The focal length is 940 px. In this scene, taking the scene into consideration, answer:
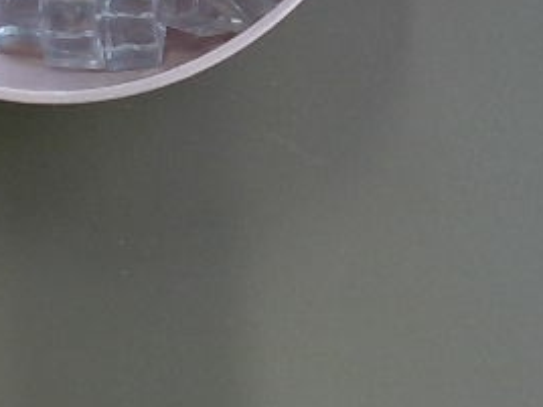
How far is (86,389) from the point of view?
0.363 meters

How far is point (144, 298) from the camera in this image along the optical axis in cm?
36.1

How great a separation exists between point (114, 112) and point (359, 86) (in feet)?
0.311

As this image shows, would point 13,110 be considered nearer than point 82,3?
No

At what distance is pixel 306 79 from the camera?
1.165 ft

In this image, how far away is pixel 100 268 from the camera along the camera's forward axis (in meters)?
0.362

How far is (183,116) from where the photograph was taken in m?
0.359

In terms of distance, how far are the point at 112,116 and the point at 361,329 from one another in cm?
12.5

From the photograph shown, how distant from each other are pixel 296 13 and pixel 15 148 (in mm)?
122

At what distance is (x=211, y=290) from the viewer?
0.359m

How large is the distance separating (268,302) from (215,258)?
2.6 centimetres

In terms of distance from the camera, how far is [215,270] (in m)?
0.359

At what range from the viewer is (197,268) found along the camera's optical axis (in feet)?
1.179

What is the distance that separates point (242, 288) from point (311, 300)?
0.026 metres

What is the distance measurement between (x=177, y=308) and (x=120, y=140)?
0.068 metres

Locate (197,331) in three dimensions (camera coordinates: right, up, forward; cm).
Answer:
(-2.8, -4.9, 36.0)

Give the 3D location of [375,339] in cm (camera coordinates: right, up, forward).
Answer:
(3.9, -5.1, 35.5)

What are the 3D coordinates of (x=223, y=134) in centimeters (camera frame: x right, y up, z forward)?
(-1.8, 2.6, 35.8)

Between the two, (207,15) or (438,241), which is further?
(438,241)

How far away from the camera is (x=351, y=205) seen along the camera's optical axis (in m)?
0.355
